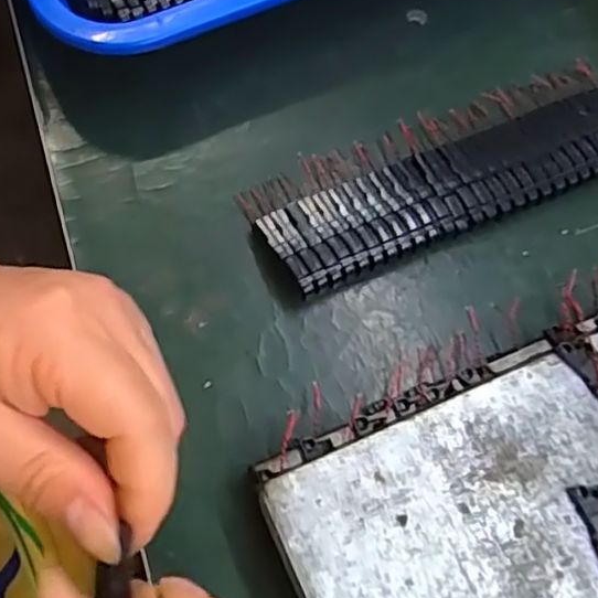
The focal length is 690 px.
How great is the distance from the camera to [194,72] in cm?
31.3

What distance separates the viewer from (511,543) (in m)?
0.249

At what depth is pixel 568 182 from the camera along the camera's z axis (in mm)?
310

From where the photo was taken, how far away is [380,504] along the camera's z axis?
246mm

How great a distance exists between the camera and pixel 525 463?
0.257 m

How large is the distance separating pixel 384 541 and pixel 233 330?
3.60 inches

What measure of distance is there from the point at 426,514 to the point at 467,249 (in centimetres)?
11.5

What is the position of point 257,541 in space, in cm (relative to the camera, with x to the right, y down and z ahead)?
(-1.8, 8.6, 26.7)

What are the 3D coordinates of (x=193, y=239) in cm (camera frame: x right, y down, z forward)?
(-4.6, -2.6, 29.0)

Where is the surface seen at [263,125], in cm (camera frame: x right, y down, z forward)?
(-1.8, -8.1, 31.1)

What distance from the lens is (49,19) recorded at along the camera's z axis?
26.5 cm

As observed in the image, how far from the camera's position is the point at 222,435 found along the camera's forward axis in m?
0.272

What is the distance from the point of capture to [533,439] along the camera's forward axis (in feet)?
0.855

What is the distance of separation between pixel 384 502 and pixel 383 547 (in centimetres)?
1.3

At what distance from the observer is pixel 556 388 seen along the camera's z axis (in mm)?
267

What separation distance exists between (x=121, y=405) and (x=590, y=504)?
15.9 cm

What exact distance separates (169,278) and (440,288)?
11.2 cm
